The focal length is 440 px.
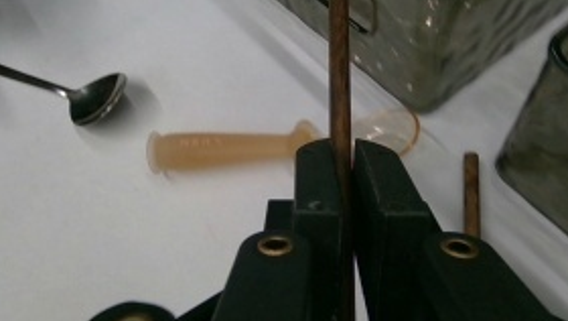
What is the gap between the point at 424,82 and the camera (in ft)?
0.639

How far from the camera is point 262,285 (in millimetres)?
60

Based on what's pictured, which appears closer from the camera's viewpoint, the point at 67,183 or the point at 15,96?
the point at 67,183

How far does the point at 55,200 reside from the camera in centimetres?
23.0

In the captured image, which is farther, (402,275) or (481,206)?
(481,206)

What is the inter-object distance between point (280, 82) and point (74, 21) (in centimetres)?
16.1

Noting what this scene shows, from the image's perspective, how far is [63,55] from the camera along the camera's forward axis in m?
0.283

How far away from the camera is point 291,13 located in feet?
0.867

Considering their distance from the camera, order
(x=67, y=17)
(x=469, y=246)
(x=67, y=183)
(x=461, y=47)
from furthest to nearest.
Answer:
(x=67, y=17) → (x=67, y=183) → (x=461, y=47) → (x=469, y=246)

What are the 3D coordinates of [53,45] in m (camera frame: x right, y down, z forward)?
(-0.151, -0.075, 0.289)

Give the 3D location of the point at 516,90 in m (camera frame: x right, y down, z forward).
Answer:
(0.114, -0.034, 0.211)

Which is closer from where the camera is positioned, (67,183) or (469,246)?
(469,246)

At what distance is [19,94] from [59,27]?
5.6 cm

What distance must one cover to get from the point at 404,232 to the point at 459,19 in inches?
4.80

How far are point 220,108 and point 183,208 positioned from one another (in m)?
0.058

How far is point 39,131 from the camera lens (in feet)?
0.837

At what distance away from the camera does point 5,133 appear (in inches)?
10.18

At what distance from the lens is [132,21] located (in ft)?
0.943

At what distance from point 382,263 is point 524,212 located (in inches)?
5.50

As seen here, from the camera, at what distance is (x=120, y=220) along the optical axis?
0.217 m

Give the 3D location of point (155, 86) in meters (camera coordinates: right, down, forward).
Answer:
(-0.074, -0.043, 0.256)

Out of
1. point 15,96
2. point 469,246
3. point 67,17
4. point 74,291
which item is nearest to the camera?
point 469,246
